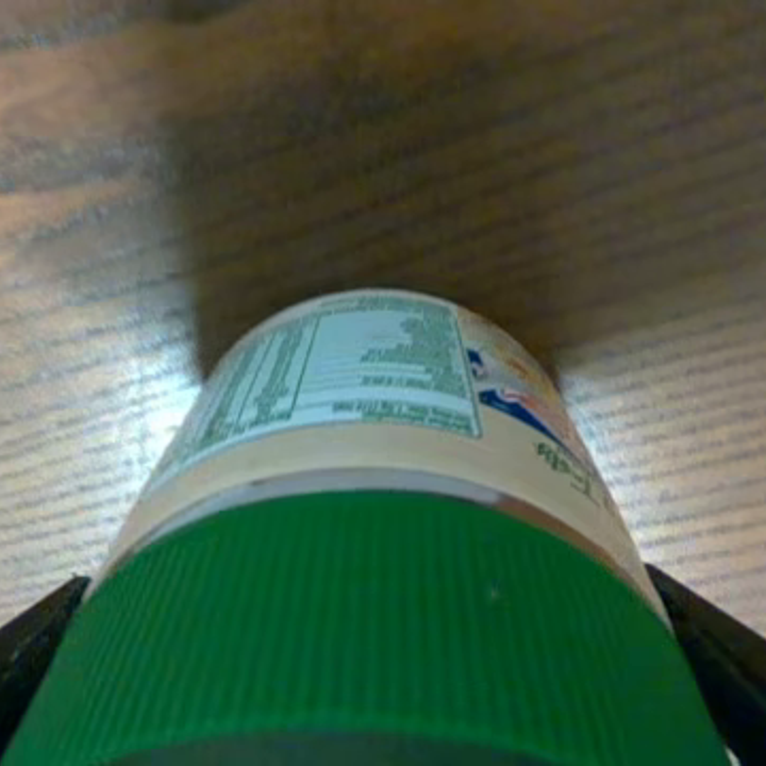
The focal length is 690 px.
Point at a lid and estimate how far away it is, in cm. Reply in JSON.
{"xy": [343, 624], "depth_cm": 5.3}
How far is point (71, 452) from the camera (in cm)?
13.3
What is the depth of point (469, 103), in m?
0.103
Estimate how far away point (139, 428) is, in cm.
13.0
